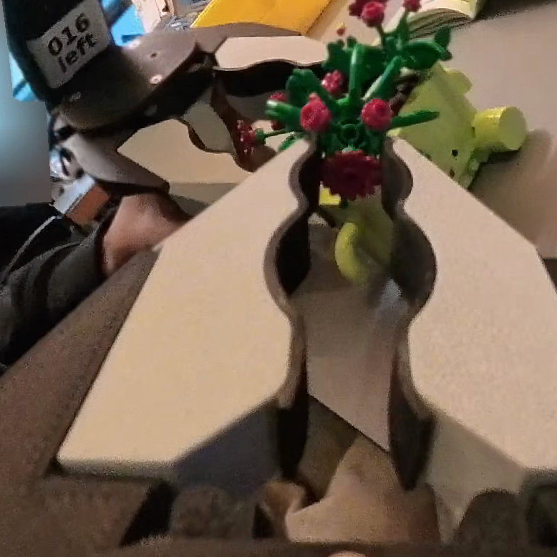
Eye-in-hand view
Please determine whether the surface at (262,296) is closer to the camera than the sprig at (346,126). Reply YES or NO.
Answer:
YES.
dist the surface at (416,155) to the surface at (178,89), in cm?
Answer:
17.6cm.
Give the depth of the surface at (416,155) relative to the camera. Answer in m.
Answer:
0.117m.
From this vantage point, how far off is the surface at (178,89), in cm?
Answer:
26.3cm.
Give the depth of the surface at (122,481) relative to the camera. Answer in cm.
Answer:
7.0cm.
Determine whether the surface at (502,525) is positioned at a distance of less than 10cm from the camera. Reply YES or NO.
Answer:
YES.
